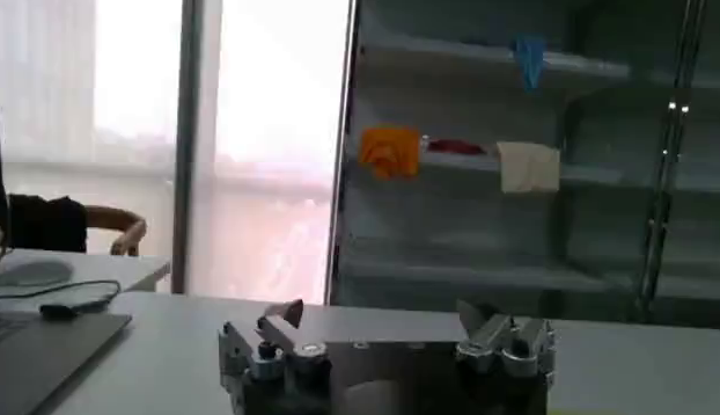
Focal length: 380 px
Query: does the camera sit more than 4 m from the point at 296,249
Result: No.
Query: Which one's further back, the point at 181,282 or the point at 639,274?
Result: The point at 181,282.
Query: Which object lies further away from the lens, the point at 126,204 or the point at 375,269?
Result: The point at 126,204.
